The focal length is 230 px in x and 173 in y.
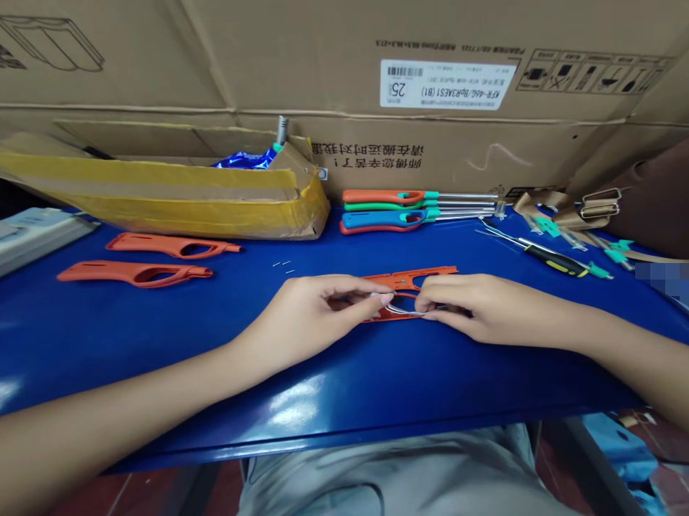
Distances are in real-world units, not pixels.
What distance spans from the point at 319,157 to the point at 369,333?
31.4 centimetres

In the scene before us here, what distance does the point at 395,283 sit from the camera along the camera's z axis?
0.28m

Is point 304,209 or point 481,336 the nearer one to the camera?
point 481,336

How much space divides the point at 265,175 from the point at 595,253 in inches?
18.53

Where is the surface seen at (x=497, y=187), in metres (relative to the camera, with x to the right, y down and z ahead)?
(0.269, -0.167, 0.365)

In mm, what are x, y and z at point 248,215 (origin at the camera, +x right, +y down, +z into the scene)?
(-108, -66, 294)

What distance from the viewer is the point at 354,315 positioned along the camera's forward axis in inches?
7.78

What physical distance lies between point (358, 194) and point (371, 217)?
0.06 m

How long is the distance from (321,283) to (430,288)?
10.0 cm

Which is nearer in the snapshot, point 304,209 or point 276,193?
point 276,193

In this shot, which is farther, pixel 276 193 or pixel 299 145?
pixel 299 145

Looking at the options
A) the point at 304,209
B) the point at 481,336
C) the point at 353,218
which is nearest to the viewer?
the point at 481,336

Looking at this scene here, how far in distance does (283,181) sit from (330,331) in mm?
193

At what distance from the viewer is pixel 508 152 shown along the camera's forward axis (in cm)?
30.3

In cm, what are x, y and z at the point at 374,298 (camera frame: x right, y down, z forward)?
(2.9, 5.0, 21.2)

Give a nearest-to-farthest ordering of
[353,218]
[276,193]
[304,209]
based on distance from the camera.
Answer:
[276,193], [304,209], [353,218]

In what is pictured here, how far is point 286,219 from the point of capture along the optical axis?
0.30 metres

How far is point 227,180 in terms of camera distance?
25.0cm

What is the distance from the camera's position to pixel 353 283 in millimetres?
209

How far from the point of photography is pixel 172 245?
356mm

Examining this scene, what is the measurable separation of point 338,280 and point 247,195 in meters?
0.16

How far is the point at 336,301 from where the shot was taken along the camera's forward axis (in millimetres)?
240

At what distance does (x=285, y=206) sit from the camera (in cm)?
27.8
